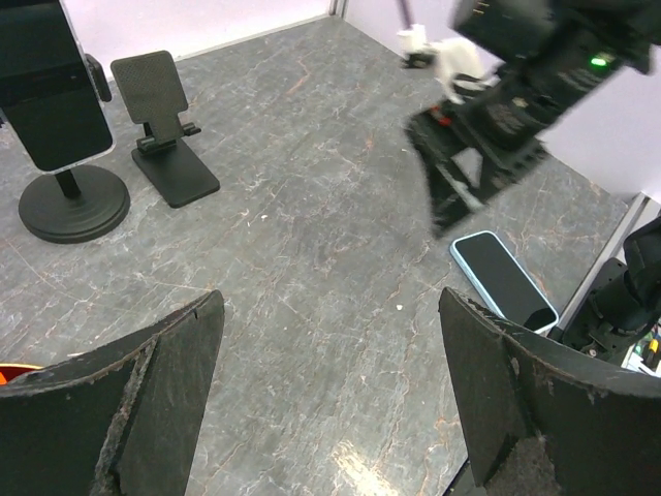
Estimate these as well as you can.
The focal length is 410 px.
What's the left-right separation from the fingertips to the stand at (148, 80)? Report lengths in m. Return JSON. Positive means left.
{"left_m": 0.208}
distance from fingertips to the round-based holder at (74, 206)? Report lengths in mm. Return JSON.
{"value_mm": 430}
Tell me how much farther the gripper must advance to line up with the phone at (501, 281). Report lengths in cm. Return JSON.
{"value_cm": 21.5}
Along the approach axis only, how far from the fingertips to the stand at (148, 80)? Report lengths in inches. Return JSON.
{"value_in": 13.8}
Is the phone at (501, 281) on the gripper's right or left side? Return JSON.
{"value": "right"}
